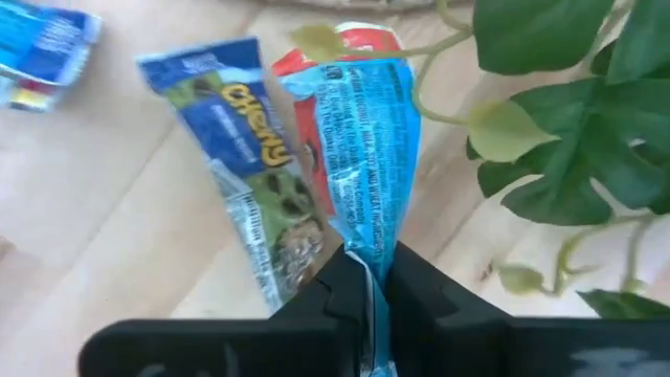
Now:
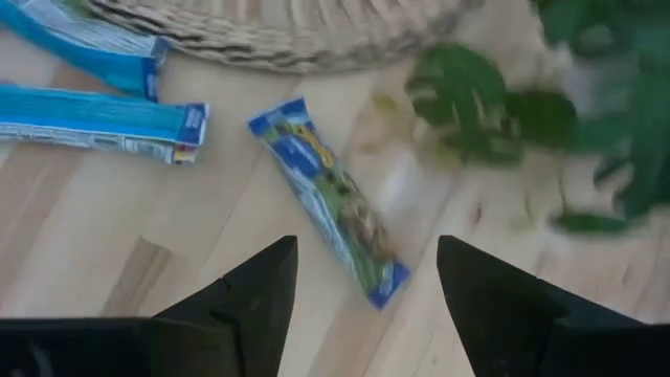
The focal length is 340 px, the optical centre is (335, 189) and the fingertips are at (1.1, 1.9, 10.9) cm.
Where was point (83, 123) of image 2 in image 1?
out of view
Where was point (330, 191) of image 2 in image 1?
[271, 203]
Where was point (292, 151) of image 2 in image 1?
[214, 126]
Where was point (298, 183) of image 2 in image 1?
[222, 179]
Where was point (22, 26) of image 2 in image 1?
out of view
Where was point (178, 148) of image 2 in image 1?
[23, 83]
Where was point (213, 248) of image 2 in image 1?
[81, 251]
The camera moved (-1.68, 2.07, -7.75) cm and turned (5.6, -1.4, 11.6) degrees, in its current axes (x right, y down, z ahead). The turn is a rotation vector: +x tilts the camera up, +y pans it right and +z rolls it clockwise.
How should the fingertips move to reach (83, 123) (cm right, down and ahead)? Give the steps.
Same point in image 1: out of view, so can't triangulate
Estimated depth ≈ 18.9 cm
Right of the camera ≈ -14.2 cm
Down from the camera ≈ -3.8 cm
From the fingertips = (right, down, depth) − fingertips = (-14.2, -3.8, 18.9) − (1.1, 1.9, 10.9) = (-15.3, -5.7, 8.0) cm
Would the fingertips close on that exact spot? no
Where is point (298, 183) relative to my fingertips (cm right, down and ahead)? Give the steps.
Same point in image 1: (222, 179)
Lens distortion: small
Without the rotation = (222, 179) rotated by (-5.6, 1.4, -11.6) degrees = (234, 234)
Parallax in x = 234 − 298 = -64 px
Pixels from centre = 234 − 335 = -101 px
Depth = (focal length × move right − pixels from centre × move ahead) ÷ parallax = (340 × (-1.68) − (-101) × (-7.75)) ÷ (-64) = (-571.2 − 782.75) ÷ (-64) = -1353.95 ÷ (-64) = 21.2 cm
Right of the camera = (x − centre x) × depth ÷ focal length = (298 − 335) × 21.2 ÷ 340 = -2.3 cm
Down from the camera = (y − centre y) × depth ÷ focal length = (183 − 189) × 21.2 ÷ 340 = -0.4 cm
From the fingertips = (right, down, depth) − fingertips = (-2.3, -0.4, 21.2) − (1.1, 1.9, 10.9) = (-3.4, -2.3, 10.3) cm
Would the fingertips close on that exact spot? no
